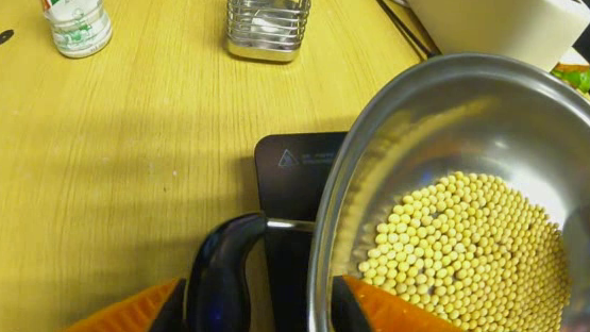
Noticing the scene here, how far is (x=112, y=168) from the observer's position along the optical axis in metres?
0.239

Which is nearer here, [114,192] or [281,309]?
[281,309]

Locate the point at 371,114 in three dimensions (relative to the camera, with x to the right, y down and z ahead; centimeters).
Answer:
(3.5, -2.6, 15.1)

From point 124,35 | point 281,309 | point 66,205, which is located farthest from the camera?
point 124,35

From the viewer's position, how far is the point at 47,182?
0.221 meters

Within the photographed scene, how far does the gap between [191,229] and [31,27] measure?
0.363 m

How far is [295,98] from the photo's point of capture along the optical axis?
0.988ft

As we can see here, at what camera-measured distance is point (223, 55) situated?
31.6cm

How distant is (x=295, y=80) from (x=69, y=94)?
220mm

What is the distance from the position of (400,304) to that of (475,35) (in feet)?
1.018

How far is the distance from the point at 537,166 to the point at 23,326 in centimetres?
41.1

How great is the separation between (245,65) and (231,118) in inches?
2.88

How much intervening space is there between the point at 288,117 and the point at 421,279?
182mm

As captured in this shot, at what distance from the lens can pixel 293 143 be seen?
0.211m

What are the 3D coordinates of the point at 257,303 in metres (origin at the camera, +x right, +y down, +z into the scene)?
(-0.022, 0.103, 0.205)

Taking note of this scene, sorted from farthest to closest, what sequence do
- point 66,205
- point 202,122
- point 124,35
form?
point 124,35
point 202,122
point 66,205

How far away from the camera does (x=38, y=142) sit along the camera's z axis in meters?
0.236

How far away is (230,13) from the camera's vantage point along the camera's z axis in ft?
0.871

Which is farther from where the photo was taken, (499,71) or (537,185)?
(537,185)

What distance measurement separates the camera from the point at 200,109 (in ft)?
0.918

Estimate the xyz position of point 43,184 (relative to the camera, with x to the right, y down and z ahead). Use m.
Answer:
(-0.200, 0.023, 0.219)

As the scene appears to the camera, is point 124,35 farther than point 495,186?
Yes

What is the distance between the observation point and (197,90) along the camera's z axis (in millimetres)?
289
